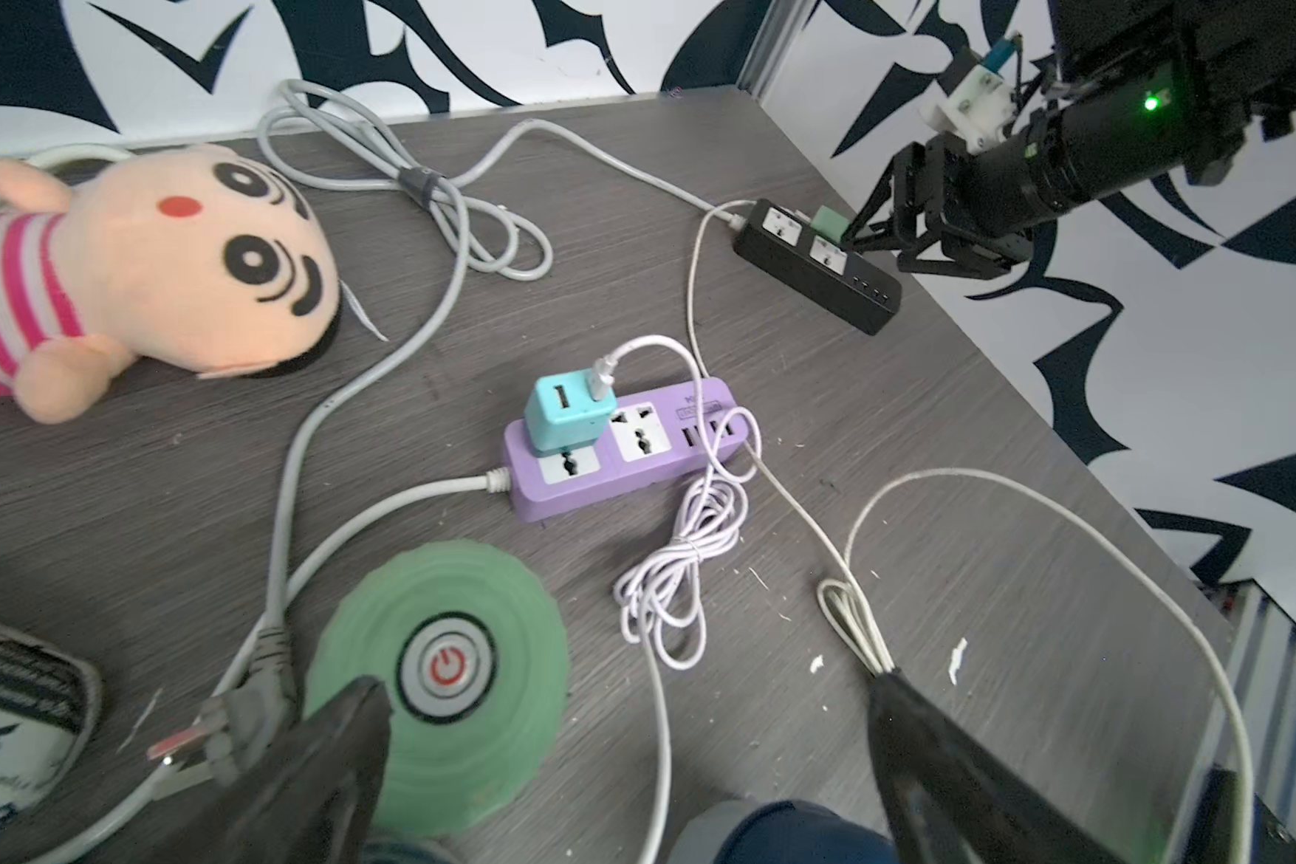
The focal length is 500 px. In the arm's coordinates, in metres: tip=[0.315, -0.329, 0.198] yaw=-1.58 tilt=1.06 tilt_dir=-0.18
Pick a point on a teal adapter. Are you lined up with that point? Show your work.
Teal adapter: pixel (564, 415)
Spot straight below the gripper: (547, 729)
Error right in the picture ≈ 0.004 m
Error up in the picture ≈ 0.128 m
Picture right, in the arm's axes = (cos(yaw), sin(yaw)) = (cos(-1.58), sin(-1.58)) = (-0.009, -1.000)
Picture up, in the arm's axes = (-sin(yaw), cos(yaw)) = (1.000, -0.009)
Move = error right × picture right + error up × picture up = 0.004 × (-0.009, -1.000) + 0.128 × (1.000, -0.009) = (0.128, -0.005) m
New position = tip + move = (0.315, -0.329) + (0.128, -0.005) = (0.443, -0.334) m
Length of the move = √(0.128² + (-0.005)²) = 0.128 m
Lined up (within 0.02 m)? 0.128 ≥ 0.02, so no
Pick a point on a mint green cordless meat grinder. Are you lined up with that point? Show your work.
Mint green cordless meat grinder: pixel (439, 673)
Spot straight below the gripper: (547, 729)
Error right in the picture ≈ -0.035 m
Error up in the picture ≈ 0.013 m
Picture right, in the arm's axes = (cos(yaw), sin(yaw)) = (cos(-1.58), sin(-1.58)) = (-0.009, -1.000)
Picture up, in the arm's axes = (-sin(yaw), cos(yaw)) = (1.000, -0.009)
Move = error right × picture right + error up × picture up = -0.035 × (-0.009, -1.000) + 0.013 × (1.000, -0.009) = (0.013, 0.035) m
New position = tip + move = (0.315, -0.329) + (0.013, 0.035) = (0.328, -0.294) m
Length of the move = √(0.013² + 0.035²) = 0.037 m
Lined up (within 0.02 m)? 0.037 ≥ 0.02, so no
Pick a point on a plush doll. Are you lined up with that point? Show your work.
Plush doll: pixel (125, 275)
Spot straight below the gripper: (547, 729)
Error right in the picture ≈ -0.184 m
Error up in the picture ≈ 0.152 m
Picture right, in the arm's axes = (cos(yaw), sin(yaw)) = (cos(-1.58), sin(-1.58)) = (-0.009, -1.000)
Picture up, in the arm's axes = (-sin(yaw), cos(yaw)) = (1.000, -0.009)
Move = error right × picture right + error up × picture up = -0.184 × (-0.009, -1.000) + 0.152 × (1.000, -0.009) = (0.154, 0.183) m
New position = tip + move = (0.315, -0.329) + (0.154, 0.183) = (0.469, -0.146) m
Length of the move = √(0.154² + 0.183²) = 0.239 m
Lined up (within 0.02 m)? 0.239 ≥ 0.02, so no
